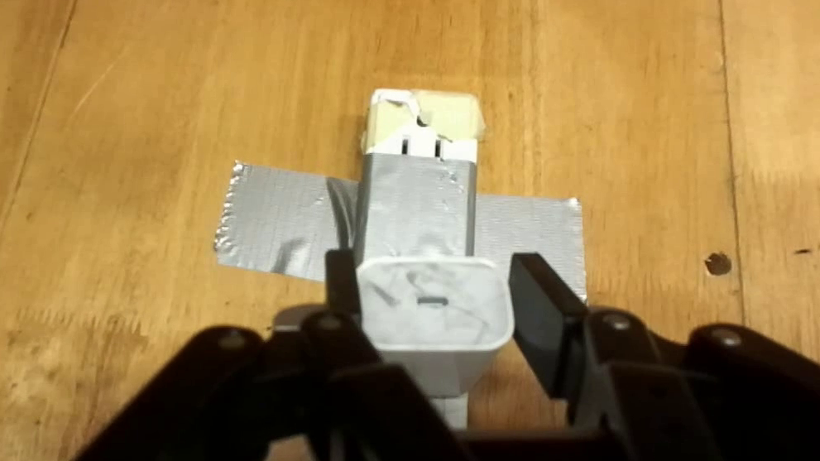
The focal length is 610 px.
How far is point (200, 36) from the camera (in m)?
0.292
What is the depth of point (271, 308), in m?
0.248
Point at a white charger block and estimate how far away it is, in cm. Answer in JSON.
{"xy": [438, 308], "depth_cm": 16.1}
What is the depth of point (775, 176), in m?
0.255
